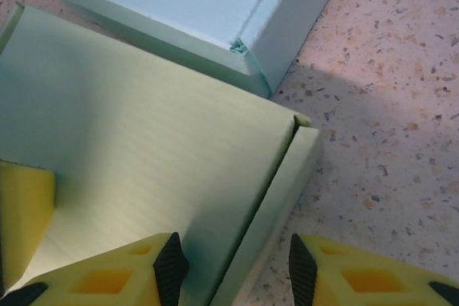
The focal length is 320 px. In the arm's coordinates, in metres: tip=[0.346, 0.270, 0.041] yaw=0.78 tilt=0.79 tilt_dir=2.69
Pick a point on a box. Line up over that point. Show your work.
Box: pixel (228, 9)
Going straight down, the gripper lands at: (235, 250)
Offset right in the image ≈ 0.002 m
Offset up in the image ≈ 0.076 m
Image right, in the arm's axes = (cos(yaw), sin(yaw)) = (cos(0.78), sin(0.78)) = (0.711, 0.703)
Image up, in the arm's axes = (-sin(yaw), cos(yaw)) = (-0.703, 0.711)
Move = offset right × image right + offset up × image up = 0.002 × (0.711, 0.703) + 0.076 × (-0.703, 0.711) = (-0.052, 0.055) m
Target = tip + move = (0.346, 0.270) + (-0.052, 0.055) = (0.294, 0.325) m
Distance to move = √((-0.052)² + 0.055²) = 0.076 m
Lined up before moving (within 0.02 m)? 0.076 ≥ 0.02, so no
